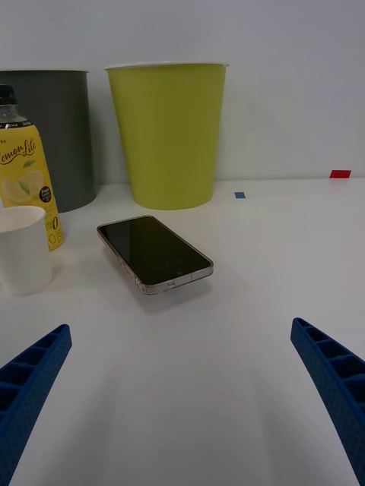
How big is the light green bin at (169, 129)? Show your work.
Physical size ~ 22.8 cm
Edges: (166, 63), (166, 209)
Size in pixels = 209 - 63 = 146 px
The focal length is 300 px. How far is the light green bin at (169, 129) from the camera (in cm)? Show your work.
Distance = focal length * physical size / size in pixels = 300 * 22.8 / 146 = 46.8 cm
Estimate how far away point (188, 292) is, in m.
0.32
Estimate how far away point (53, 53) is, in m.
0.56
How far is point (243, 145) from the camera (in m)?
0.66
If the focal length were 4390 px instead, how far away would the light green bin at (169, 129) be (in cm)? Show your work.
Distance = focal length * physical size / size in pixels = 4390 * 22.8 / 146 = 685.6 cm
